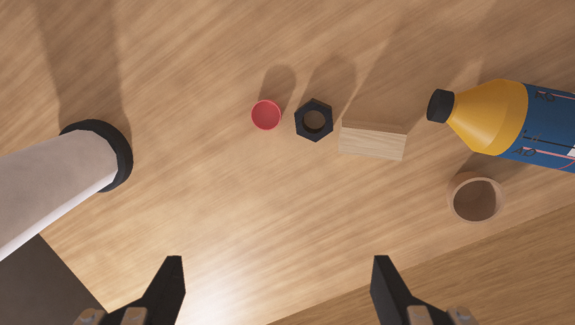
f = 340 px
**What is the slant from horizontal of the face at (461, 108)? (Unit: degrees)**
Roughly 36°

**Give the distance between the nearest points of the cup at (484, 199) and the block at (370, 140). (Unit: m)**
Roughly 0.062 m

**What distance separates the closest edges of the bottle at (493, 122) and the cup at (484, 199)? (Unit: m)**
Roughly 0.023 m

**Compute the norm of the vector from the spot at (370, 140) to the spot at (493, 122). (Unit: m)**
Roughly 0.103 m

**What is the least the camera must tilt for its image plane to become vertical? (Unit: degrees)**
Roughly 69°

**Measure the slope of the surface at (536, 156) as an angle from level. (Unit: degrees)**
Roughly 42°

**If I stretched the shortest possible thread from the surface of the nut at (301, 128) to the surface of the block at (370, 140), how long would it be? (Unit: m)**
Roughly 0.007 m

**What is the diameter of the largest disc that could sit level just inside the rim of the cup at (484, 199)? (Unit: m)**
Roughly 0.045 m

